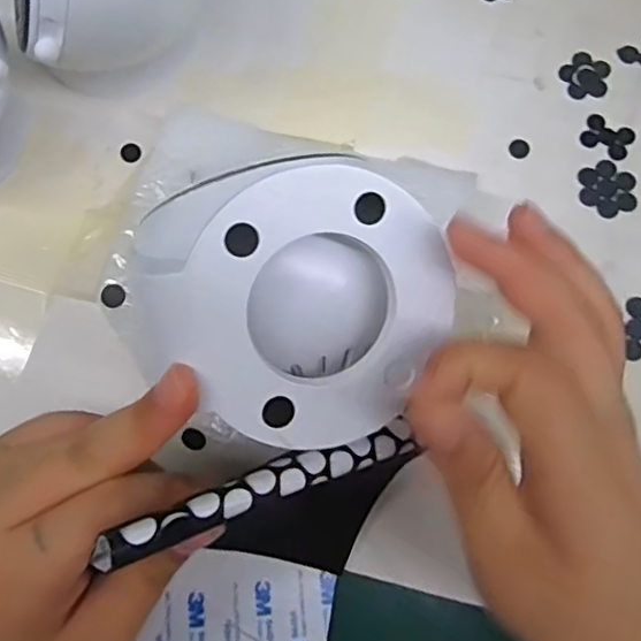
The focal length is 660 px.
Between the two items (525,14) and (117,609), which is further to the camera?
(525,14)

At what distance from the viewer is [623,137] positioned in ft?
1.104

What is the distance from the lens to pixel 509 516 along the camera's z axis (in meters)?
0.193

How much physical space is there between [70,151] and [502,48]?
234mm

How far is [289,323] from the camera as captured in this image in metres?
0.216

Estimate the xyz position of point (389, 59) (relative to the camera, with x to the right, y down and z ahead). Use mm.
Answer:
(37, -140, 335)

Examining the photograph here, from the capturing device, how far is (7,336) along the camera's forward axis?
12.15 inches

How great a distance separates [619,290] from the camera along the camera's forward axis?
1.074 feet

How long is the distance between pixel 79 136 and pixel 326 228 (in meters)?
0.192

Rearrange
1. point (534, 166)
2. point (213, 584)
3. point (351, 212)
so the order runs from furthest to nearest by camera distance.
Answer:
point (534, 166) → point (213, 584) → point (351, 212)

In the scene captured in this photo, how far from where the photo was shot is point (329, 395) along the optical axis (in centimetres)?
20.7

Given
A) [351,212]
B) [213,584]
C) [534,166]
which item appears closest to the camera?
[351,212]

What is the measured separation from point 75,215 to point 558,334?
0.229 m

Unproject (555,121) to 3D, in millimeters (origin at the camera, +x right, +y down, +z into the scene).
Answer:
(122, -105, 336)

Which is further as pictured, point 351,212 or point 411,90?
point 411,90

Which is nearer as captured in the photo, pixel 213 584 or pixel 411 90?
pixel 213 584

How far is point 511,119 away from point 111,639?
0.940 feet

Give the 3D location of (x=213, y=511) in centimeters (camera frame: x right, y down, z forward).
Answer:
(-3.1, 5.3, 19.6)

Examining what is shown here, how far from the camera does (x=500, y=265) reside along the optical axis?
189 mm

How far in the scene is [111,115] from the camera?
0.325 meters

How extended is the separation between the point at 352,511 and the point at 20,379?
0.163 metres

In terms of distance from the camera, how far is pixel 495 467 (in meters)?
0.194
